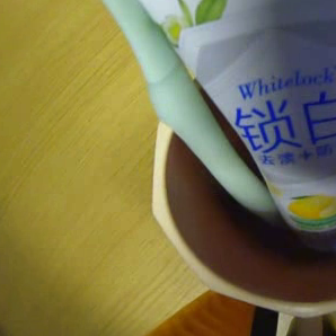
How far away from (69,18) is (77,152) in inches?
4.97

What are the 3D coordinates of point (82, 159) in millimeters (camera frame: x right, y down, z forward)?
(-56, -4, 233)

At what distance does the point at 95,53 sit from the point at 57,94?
0.043 meters

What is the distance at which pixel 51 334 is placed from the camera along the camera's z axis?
23.1 cm

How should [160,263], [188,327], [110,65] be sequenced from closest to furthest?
[188,327] < [160,263] < [110,65]

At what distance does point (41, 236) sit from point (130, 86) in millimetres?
131

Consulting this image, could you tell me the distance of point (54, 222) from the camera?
23.7cm

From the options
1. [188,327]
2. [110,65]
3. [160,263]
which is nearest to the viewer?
[188,327]

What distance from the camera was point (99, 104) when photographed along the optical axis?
0.235 m

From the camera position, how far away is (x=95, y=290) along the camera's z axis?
0.217 metres

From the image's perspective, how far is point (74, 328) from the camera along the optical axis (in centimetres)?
22.2

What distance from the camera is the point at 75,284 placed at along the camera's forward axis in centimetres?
22.4

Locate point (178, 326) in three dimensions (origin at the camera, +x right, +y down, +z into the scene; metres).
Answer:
(-0.001, 0.052, 0.097)

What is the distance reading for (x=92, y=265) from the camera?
22.0 cm

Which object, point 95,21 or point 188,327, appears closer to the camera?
point 188,327

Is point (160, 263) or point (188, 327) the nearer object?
point (188, 327)

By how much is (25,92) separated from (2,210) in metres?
0.101

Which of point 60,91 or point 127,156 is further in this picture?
point 60,91

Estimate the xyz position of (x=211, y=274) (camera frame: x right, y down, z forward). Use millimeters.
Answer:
(9, 32, 93)

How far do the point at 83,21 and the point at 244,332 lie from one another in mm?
258

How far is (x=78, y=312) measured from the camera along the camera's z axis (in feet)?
0.727

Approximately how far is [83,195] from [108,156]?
0.109ft

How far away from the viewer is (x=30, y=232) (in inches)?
9.66
